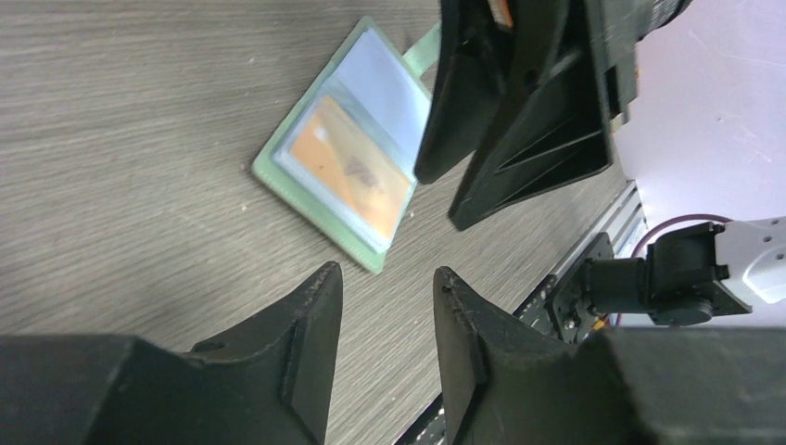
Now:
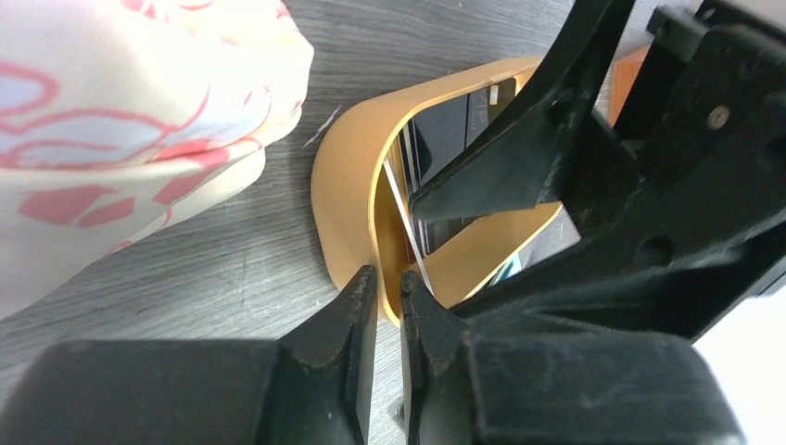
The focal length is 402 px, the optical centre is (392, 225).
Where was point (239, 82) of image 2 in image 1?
out of view
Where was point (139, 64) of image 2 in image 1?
out of view
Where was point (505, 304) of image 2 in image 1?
moved
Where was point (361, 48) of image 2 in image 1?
out of view
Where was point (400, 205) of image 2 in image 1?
out of view
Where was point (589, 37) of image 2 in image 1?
moved
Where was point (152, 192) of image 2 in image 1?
out of view
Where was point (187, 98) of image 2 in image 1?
out of view
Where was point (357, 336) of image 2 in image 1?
on the gripper
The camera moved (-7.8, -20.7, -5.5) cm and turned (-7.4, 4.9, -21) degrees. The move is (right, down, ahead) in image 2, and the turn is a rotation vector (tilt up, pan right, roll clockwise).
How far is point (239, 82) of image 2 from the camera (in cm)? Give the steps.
Match in image 1: out of view, so can't triangulate
Depth by eye ≈ 6.0 cm
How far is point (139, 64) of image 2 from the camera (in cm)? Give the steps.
Match in image 1: out of view, so can't triangulate
Depth by eye ≈ 4.2 cm
